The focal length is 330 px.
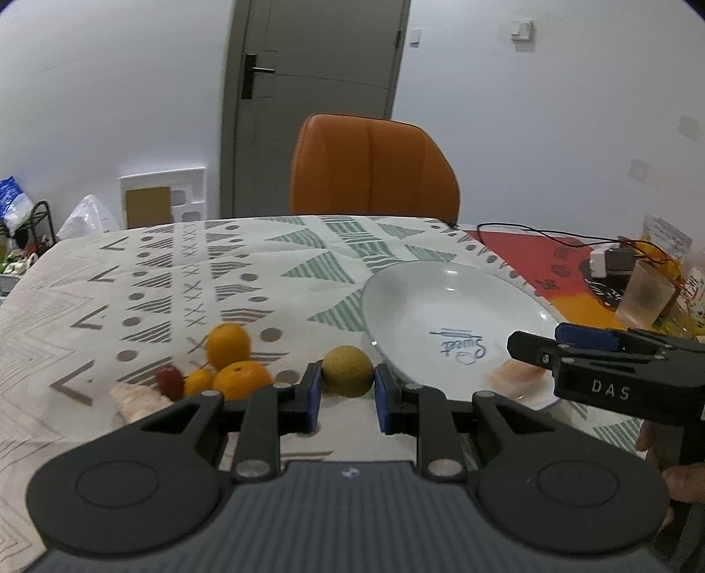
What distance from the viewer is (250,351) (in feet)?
0.764

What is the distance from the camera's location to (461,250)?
480mm

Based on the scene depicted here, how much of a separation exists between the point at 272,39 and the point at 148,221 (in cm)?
108.3

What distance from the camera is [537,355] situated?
0.166 metres

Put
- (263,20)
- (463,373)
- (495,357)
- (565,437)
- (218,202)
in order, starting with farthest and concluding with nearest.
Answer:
(218,202) → (263,20) → (495,357) → (463,373) → (565,437)

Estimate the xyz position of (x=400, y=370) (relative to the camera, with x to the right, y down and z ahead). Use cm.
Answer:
(3.4, 5.1, 21.4)

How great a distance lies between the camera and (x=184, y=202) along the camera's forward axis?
1453 mm

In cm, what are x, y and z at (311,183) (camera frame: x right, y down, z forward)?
(-8.0, -23.3, 65.6)

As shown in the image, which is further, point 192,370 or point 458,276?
point 458,276

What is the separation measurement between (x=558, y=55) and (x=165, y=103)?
1611 millimetres

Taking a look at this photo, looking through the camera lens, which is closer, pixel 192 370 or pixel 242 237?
pixel 192 370

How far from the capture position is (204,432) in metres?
0.071

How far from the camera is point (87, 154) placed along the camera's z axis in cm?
111.5

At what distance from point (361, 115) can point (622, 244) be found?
1443 mm

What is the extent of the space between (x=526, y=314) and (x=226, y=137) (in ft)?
5.068

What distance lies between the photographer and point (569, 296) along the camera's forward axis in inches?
17.24

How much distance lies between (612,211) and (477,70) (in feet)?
2.502

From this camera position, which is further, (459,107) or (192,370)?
(459,107)

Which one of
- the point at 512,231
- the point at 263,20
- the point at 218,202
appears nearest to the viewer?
the point at 512,231

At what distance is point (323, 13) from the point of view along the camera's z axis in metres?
1.168

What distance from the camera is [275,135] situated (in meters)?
1.471

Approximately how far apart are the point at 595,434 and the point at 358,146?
748mm

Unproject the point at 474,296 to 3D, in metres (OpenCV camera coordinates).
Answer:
(0.137, 0.003, 0.343)
